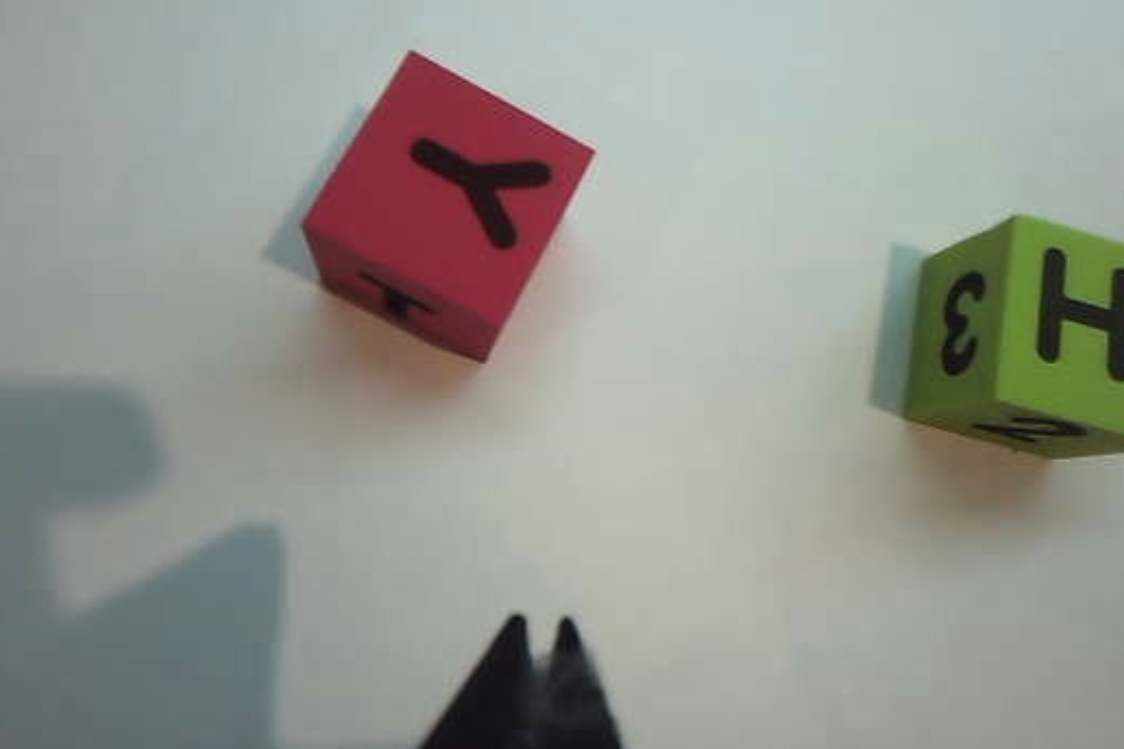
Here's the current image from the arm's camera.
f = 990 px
the red letter block at (434, 216) grasp width:
5 cm.
the red letter block at (434, 216) to the lime green block at (1044, 345) dist:
16 cm.
